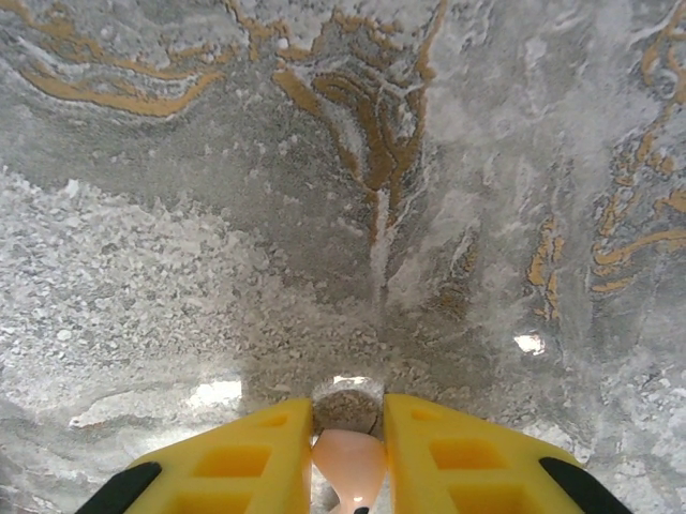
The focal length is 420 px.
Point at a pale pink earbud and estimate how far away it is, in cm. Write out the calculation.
Position in the image: (348, 457)
Edge pixels: (321, 471), (385, 471)
Apparent span = 385 - 321 = 64 px
True span: about 1.4 cm
Distance = focal length * true span / apparent span = 420 * 1.4 / 64 = 9.2 cm
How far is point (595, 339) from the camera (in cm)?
8.6
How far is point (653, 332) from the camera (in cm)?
8.5
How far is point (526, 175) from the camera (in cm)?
7.5
